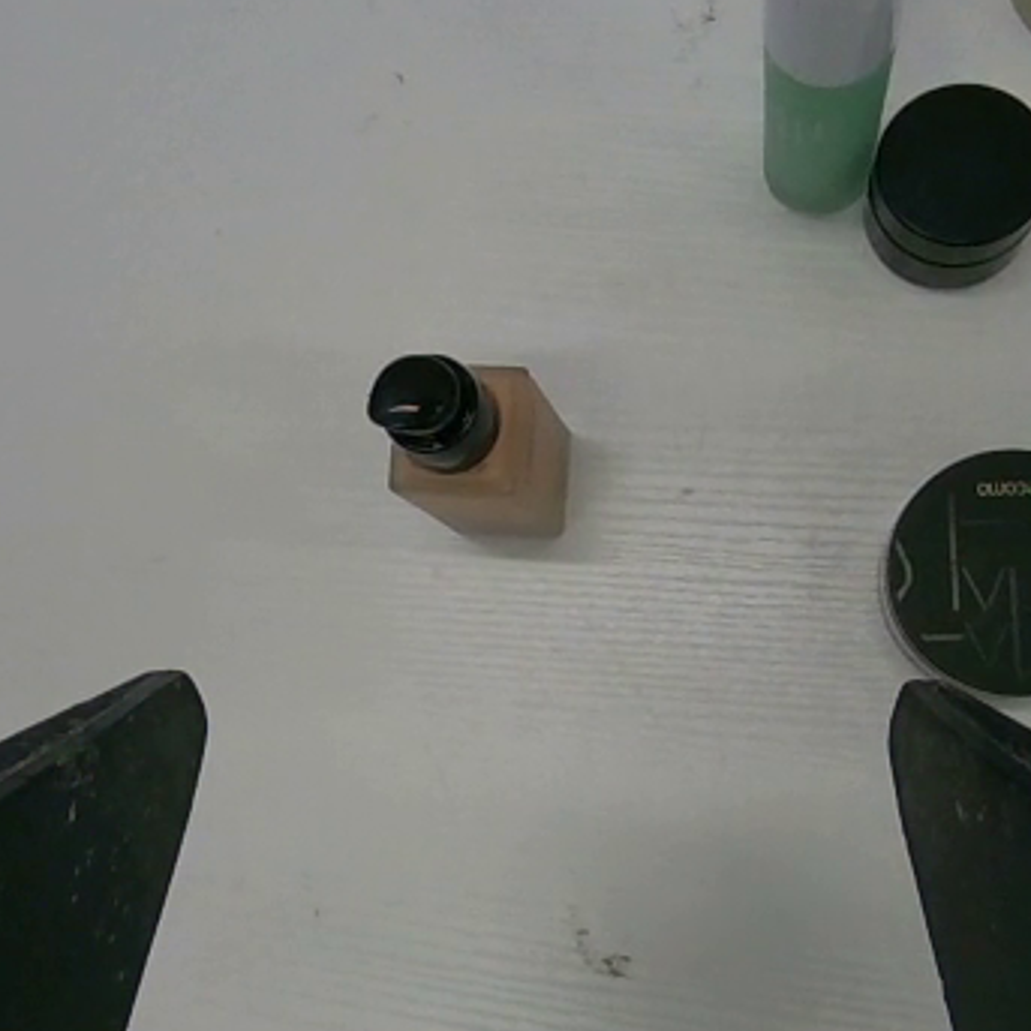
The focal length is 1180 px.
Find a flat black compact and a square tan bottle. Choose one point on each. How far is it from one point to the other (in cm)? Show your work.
Flat black compact: pixel (1017, 578), depth ≈ 28.7 cm
Square tan bottle: pixel (497, 467), depth ≈ 26.9 cm
Difference in the image plane ≈ 12.8 cm
Depth difference = 28.7 - 26.9 = 1.8 cm
Distance = √(difference in the image plane² + depth difference²) = √(12.8² + 1.8²) = 12.9 cm
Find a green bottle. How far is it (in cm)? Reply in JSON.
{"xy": [831, 34], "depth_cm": 24.8}
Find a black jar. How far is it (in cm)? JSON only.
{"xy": [957, 181], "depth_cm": 29.8}
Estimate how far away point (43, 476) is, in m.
0.357
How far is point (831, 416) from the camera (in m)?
0.326
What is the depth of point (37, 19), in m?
0.380
